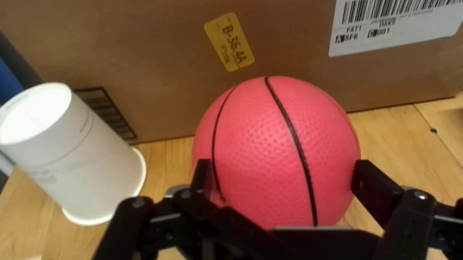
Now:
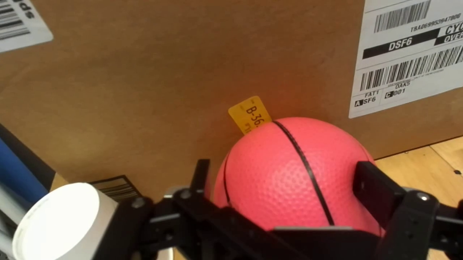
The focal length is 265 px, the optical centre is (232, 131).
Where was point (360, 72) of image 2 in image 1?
[342, 0]
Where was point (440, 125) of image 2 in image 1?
[426, 81]
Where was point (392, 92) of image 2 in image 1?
[375, 31]
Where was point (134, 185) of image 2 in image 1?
[112, 100]
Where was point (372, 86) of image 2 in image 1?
[355, 19]
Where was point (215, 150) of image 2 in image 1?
[191, 71]
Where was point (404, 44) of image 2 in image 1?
out of view
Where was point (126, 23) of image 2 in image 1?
out of view
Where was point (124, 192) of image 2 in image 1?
[104, 107]
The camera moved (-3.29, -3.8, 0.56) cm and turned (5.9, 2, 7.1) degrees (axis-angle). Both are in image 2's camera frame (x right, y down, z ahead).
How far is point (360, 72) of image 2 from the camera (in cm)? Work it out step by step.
Match in image 1: (342, 0)
Lens distortion: small
Corrected for the turn = (342, 0) rotated by (-5.9, -2, -7.1) degrees = (312, 23)
Parallax in y = 23 - 72 = -49 px
Pixels from centre = 23 - 131 = -108 px
Depth = (focal length * move down - pixels from centre * move ahead) / parallax = (265 * (-3.8) - (-108) * 0.56) / (-49) = (-1007 - (-60.48)) / (-49) = -946.52 / (-49) = 19.3 cm
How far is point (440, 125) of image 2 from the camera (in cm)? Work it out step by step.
Match in image 1: (426, 81)
Lens distortion: small
Corrected for the turn = (426, 81) rotated by (-5.9, -2, -7.1) degrees = (403, 88)
Parallax in x = 403 - 440 = -37 px
Pixels from centre = 403 - 232 = 171 px
Depth = (focal length * move right - pixels from centre * move ahead) / parallax = (265 * (-3.29) - 171 * 0.56) / (-37) = (-871.85 - 95.76) / (-37) = -967.61 / (-37) = 26.2 cm
